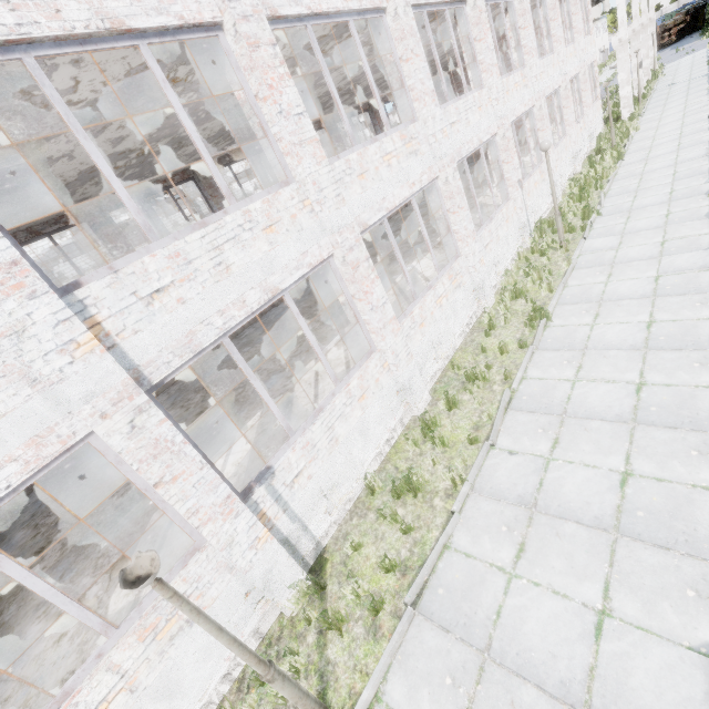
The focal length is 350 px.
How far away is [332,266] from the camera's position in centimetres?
660

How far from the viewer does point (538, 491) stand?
216 inches

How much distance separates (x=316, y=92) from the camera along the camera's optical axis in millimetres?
13086

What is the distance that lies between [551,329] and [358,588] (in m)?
7.09

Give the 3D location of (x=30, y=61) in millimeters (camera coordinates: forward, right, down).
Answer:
(3629, -3317, -3000)

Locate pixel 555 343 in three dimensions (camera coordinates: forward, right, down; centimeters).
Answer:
(812, 461, -24)

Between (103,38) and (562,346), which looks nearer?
(103,38)

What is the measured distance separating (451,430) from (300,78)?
10837mm

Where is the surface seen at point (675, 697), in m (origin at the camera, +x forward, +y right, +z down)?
(3.29, 2.98, 3.18)

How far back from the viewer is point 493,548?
16.6ft

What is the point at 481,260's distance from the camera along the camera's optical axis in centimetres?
1028

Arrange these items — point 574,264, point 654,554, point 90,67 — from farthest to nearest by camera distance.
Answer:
point 574,264 > point 90,67 > point 654,554

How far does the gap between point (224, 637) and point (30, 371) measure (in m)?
3.23

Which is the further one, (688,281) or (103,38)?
(688,281)

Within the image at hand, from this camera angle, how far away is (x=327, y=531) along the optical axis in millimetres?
6375

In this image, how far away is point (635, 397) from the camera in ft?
20.0

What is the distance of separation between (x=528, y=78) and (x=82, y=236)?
31.3 m

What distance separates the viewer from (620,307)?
8188 mm

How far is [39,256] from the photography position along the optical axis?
2591cm

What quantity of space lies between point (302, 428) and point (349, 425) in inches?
40.3

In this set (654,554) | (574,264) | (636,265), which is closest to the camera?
(654,554)

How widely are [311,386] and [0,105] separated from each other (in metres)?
6.97

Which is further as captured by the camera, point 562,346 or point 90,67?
point 562,346
